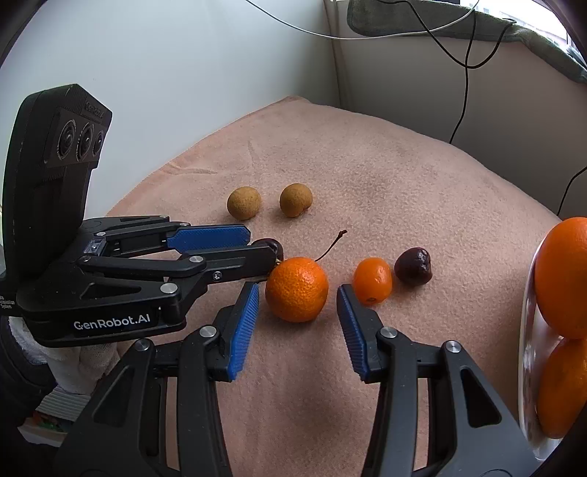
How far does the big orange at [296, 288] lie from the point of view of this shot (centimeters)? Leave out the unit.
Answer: 11.2
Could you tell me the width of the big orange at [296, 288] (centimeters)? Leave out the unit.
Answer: 3.4
